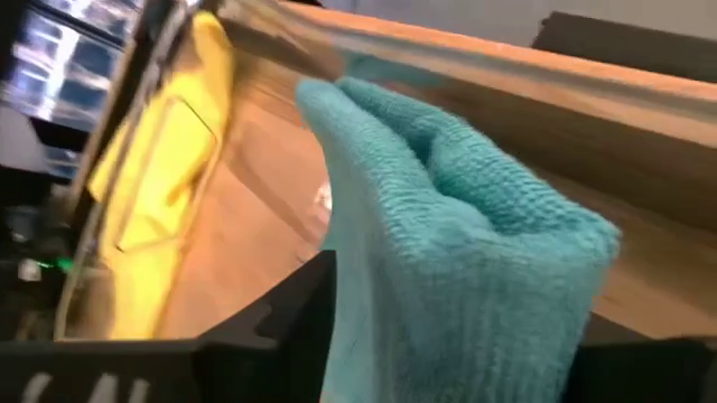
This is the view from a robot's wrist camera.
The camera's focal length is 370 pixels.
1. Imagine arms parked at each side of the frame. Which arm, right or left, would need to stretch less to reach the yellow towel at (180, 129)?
left
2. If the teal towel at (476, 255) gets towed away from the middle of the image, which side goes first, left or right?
right
